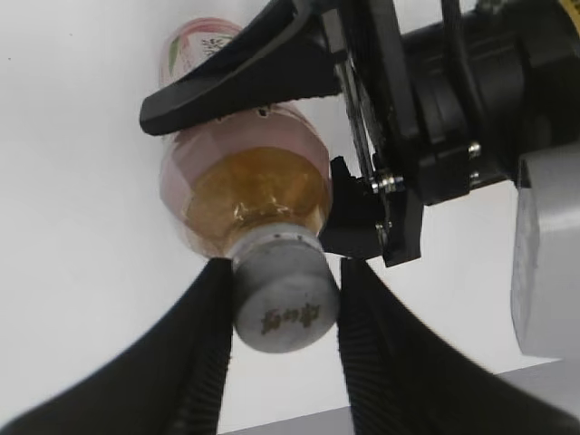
Operator: What's the camera depth reading for the small round white screw cap at pixel column 282, row 304 (centimeters)? A rough figure will do. Format: JSON
Robot: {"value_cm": 11}
